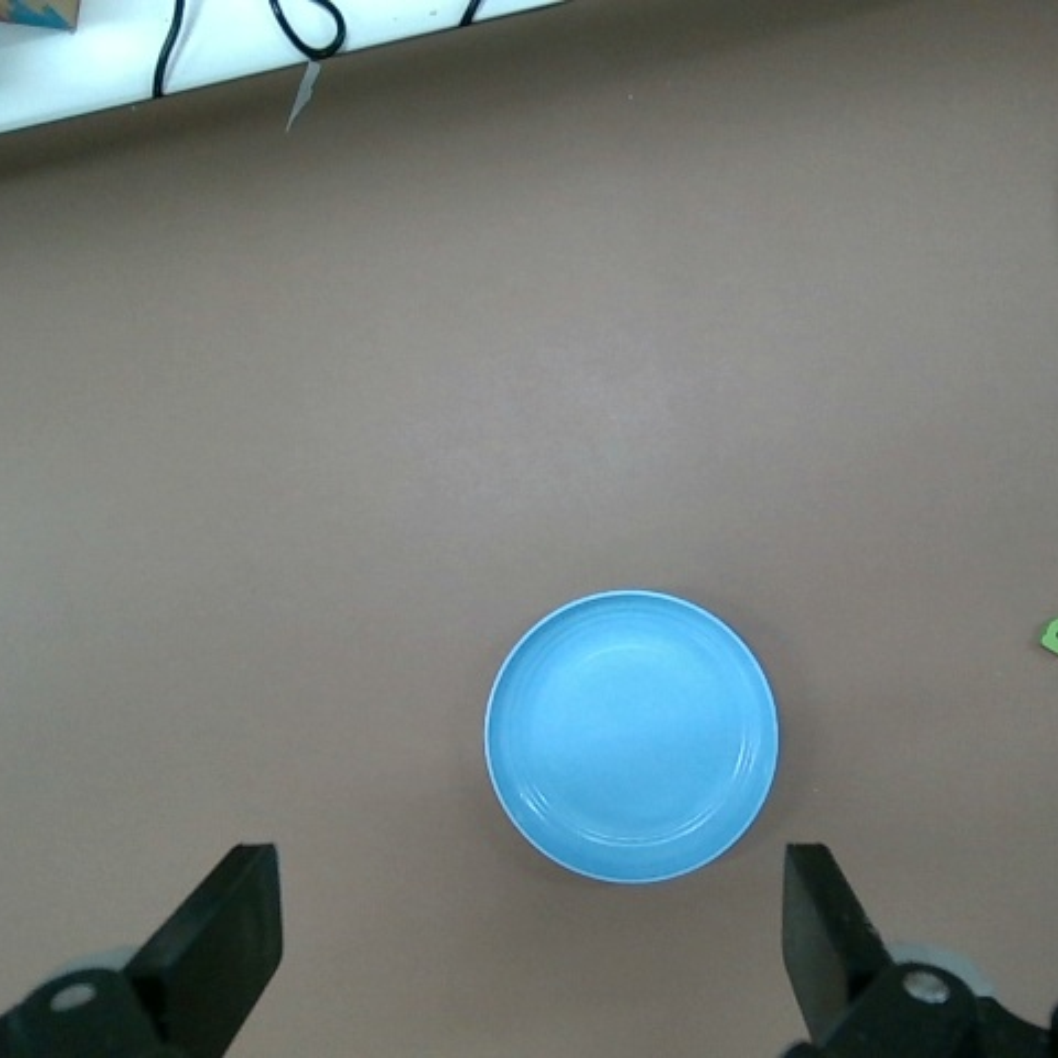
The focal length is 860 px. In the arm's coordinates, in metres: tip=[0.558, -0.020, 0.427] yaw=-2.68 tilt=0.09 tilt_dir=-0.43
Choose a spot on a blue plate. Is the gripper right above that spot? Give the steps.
Blue plate: at (631, 732)
Going straight down, the gripper lands at: (609, 617)
Gap right in the picture ~ 0.013 m
Gap up in the picture ~ -0.081 m
Picture right, in the arm's axes = (cos(yaw), sin(yaw)) = (cos(-2.68), sin(-2.68)) = (-0.895, -0.445)
Picture up, in the arm's axes = (-sin(yaw), cos(yaw)) = (0.445, -0.895)
Move = gap right * picture right + gap up * picture up = 0.013 * (-0.895, -0.445) + (-0.081) * (0.445, -0.895) = (-0.048, 0.067) m
Target = tip + move = (0.558, -0.020) + (-0.048, 0.067) = (0.510, 0.047) m
Distance to move = sqrt((-0.048)**2 + 0.067**2) = 0.082 m
Lined up (within 0.02 m)? 0.082 >= 0.02, so no
